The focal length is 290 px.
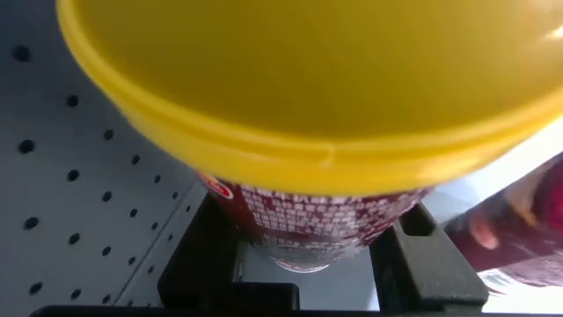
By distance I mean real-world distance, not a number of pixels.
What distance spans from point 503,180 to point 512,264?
12.4 cm

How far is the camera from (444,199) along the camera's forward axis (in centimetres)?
25.4

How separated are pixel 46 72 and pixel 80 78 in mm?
13

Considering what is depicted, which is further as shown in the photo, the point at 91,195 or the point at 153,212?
the point at 153,212

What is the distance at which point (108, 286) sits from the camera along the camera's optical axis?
0.170 m

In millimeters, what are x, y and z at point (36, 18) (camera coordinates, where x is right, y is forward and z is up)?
(-84, 98, 49)

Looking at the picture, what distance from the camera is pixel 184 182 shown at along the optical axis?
0.207 metres

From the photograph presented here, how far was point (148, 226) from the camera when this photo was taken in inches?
7.32

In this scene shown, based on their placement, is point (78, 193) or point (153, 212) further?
point (153, 212)

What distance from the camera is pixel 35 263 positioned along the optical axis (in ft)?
0.412

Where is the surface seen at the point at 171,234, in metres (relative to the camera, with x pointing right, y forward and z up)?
(-0.081, 0.212, -0.054)

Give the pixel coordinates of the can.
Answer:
[325, 216]

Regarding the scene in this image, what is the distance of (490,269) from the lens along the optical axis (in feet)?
0.601

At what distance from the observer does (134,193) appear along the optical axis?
0.544 ft

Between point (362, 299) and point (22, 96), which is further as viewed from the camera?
point (362, 299)

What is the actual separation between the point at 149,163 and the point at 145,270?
0.264 ft

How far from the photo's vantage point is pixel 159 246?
203mm

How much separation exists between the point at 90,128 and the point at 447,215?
0.871 feet
